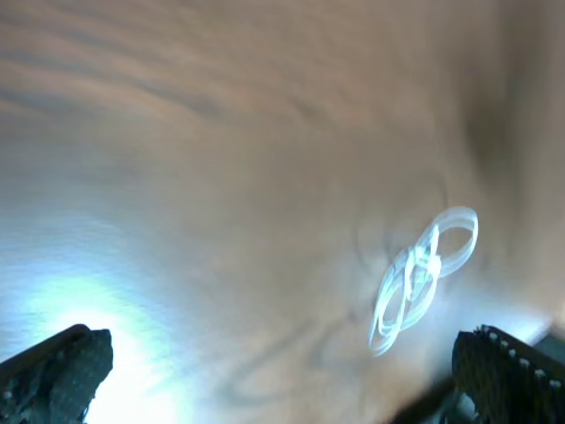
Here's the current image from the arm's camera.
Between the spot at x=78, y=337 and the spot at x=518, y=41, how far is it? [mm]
About 553 mm
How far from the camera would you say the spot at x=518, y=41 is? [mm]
About 460 mm
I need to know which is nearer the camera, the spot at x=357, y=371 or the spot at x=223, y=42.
The spot at x=223, y=42
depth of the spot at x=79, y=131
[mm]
About 201 mm
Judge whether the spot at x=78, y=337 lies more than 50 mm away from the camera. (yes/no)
Yes
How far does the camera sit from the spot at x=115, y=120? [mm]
About 211 mm
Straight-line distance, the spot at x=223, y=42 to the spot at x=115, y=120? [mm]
About 82 mm
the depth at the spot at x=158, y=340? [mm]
About 260 mm
